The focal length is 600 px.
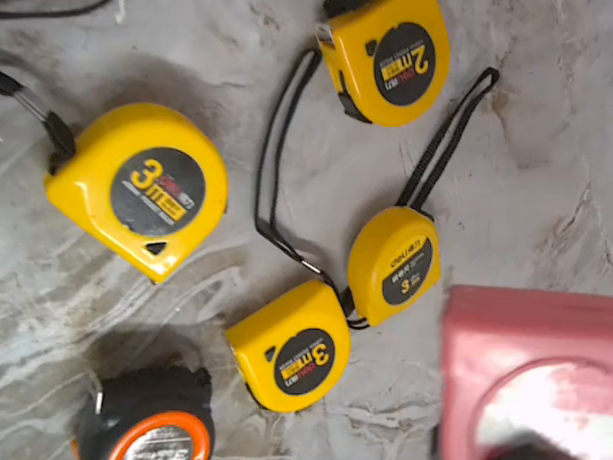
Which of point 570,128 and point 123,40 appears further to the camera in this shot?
point 570,128

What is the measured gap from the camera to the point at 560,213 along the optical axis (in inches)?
16.33

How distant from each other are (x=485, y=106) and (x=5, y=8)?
0.239 meters

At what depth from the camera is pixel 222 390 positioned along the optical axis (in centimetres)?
32.6

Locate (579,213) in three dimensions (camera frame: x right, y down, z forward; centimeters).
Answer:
(20.6, -1.1, 42.6)

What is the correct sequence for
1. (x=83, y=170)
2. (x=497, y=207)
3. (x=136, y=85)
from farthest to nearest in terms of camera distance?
1. (x=497, y=207)
2. (x=136, y=85)
3. (x=83, y=170)

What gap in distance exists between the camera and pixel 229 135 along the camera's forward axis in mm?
273

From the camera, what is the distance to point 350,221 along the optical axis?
12.79 inches

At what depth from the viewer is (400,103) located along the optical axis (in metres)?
0.276

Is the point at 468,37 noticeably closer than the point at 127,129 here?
No

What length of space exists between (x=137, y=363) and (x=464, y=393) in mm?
200

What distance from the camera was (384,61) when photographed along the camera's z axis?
265mm

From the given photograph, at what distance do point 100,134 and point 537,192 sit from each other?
284mm

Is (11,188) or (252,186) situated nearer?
(11,188)

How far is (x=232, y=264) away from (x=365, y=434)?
0.542ft

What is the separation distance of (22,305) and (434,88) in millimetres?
197

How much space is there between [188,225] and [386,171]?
11.9 centimetres

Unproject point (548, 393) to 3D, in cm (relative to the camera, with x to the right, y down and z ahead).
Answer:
(5.4, 3.4, 12.6)

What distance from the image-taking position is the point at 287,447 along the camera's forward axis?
0.365 meters

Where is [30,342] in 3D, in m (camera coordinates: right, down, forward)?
(-0.110, 0.043, 0.268)

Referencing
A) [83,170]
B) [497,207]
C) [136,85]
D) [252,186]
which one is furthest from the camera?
[497,207]

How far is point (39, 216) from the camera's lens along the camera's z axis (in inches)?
9.84

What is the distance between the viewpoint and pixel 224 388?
32.7cm
